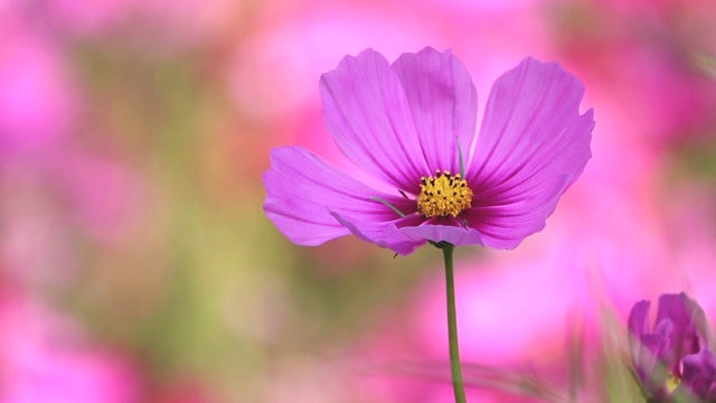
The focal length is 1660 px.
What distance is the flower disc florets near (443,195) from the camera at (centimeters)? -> 37.5 centimeters
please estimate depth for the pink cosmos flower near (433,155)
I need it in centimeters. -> 36.2 centimeters
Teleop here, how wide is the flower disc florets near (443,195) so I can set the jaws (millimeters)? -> 12 millimeters
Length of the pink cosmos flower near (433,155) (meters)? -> 0.070 meters
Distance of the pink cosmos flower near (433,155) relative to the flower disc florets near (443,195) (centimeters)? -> 1.6 centimeters
